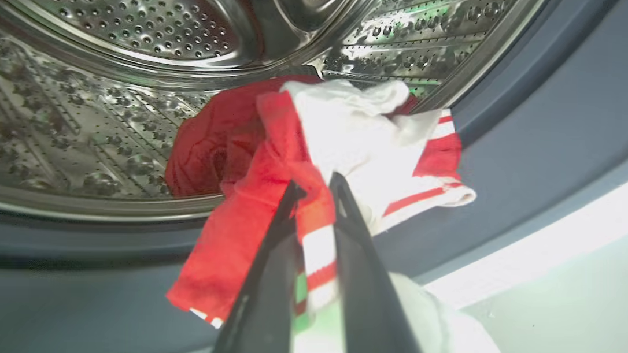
Need to know if the point at 564,32 is further from the camera than the point at 63,346. Yes
The point at 509,215 and the point at 420,244: distance? ~2.0 in
Range to the point at 509,215? ~5.9 in
Guess how far the point at 43,347 is from the lens. ~4.3 in
I'm trying to figure out if the point at 527,266 or the point at 420,244 is closer to the camera. Which? The point at 420,244
depth of the point at 627,49 ~4.4 in
